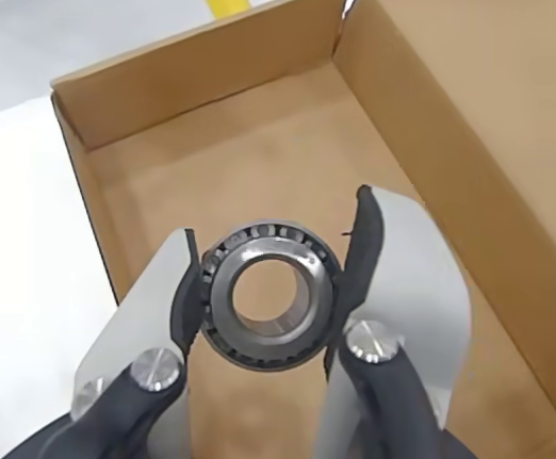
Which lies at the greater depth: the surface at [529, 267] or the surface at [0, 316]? the surface at [0, 316]
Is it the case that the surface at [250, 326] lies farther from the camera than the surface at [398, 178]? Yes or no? no
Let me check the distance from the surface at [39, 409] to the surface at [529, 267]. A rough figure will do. about 29 cm
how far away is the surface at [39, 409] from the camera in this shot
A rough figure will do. about 30 cm
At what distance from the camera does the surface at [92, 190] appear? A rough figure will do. about 31 cm
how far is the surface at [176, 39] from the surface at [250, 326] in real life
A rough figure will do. about 25 cm
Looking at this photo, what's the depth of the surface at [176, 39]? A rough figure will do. about 32 cm
